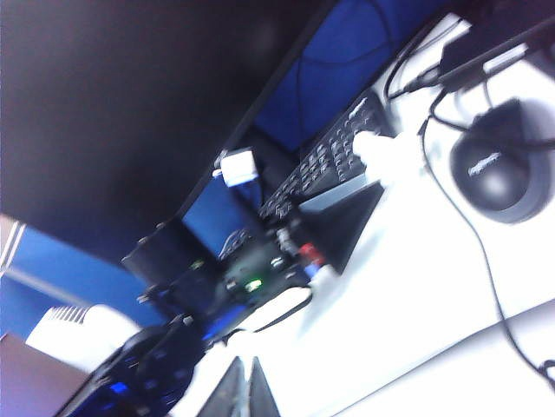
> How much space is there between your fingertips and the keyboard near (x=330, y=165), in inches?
16.6 inches
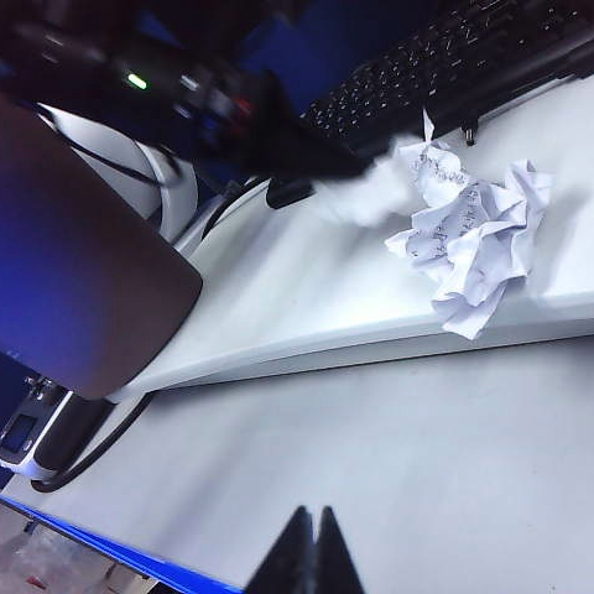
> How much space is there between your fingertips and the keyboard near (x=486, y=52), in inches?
15.4 inches
